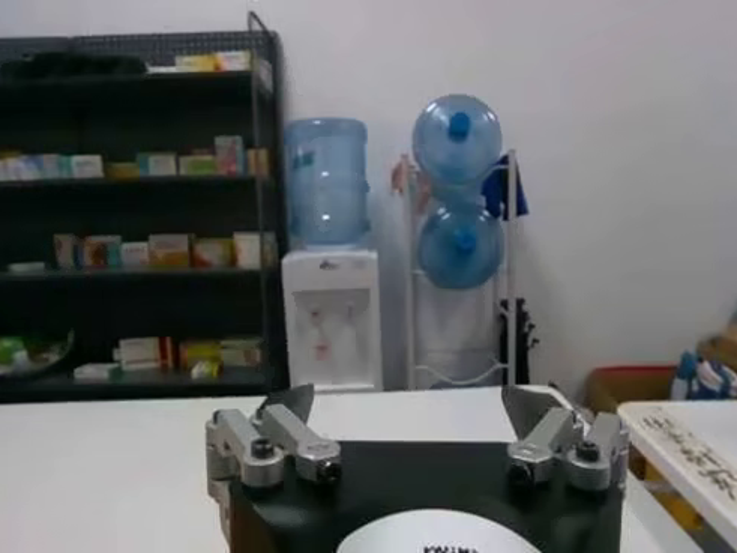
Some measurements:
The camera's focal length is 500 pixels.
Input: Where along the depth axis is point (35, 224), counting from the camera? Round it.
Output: 1.9 meters
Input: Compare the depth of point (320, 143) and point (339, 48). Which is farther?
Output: point (339, 48)
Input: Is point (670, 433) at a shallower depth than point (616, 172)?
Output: yes
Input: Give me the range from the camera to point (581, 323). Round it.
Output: 1.9 meters
